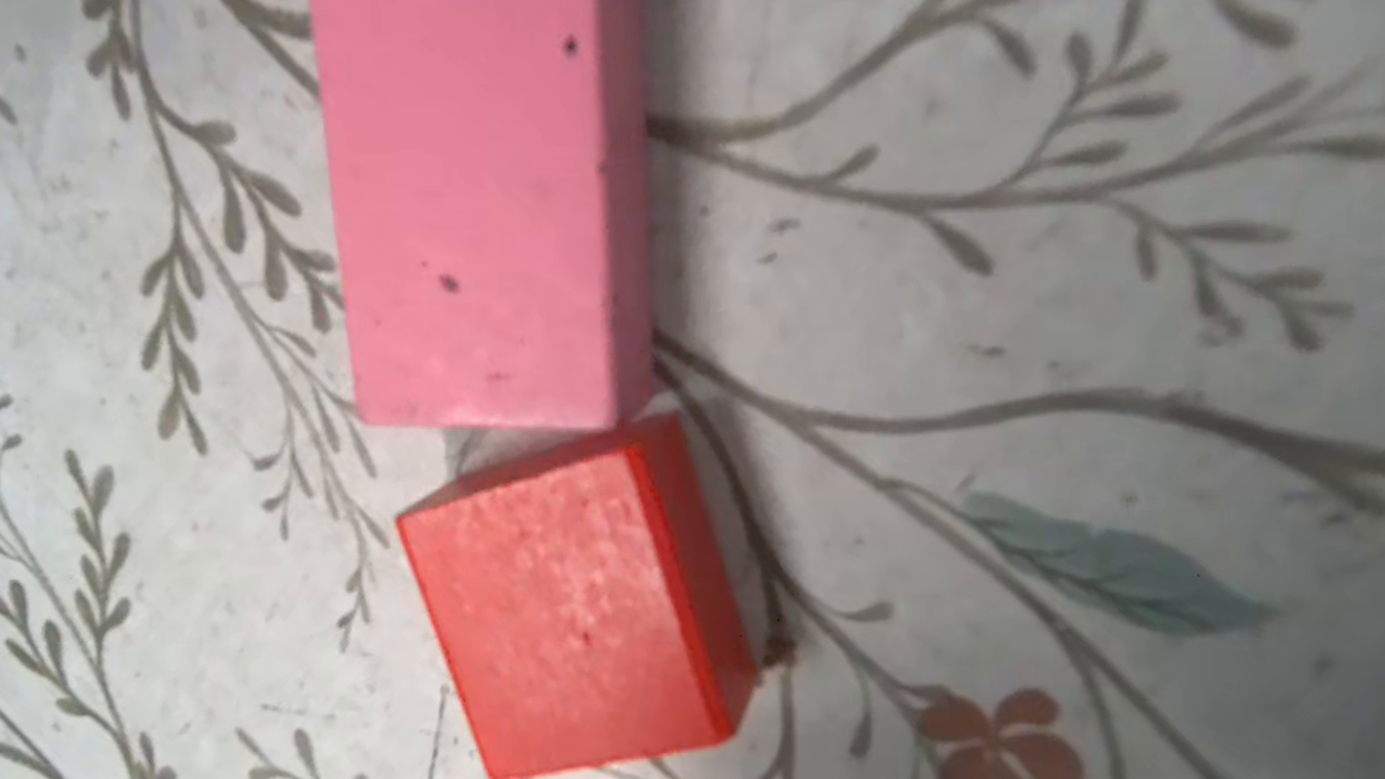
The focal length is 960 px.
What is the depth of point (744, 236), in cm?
9.6
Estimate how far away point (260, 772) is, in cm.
13.8
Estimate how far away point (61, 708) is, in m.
0.148
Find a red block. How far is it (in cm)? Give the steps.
Pixel: (573, 580)
Endpoints: (534, 457), (627, 759)
Size in pixels = sqrt((627 - 534)^2 + (759 - 457)^2) = 316 px
Actual size ≈ 3.1 cm
Distance = focal length * actual size / size in pixels = 960 * 3.1 / 316 = 9.4 cm
